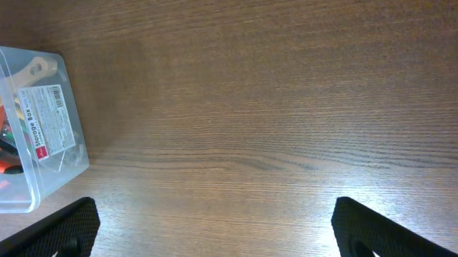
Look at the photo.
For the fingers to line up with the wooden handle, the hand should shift 20.4 centimetres left.
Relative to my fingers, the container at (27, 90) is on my left.
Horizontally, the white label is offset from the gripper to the left.
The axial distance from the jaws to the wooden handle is 21.5 centimetres.
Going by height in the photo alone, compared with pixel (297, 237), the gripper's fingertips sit higher.
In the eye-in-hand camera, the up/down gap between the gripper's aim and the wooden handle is 0.6 centimetres up.
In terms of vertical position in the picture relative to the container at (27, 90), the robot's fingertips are further down.
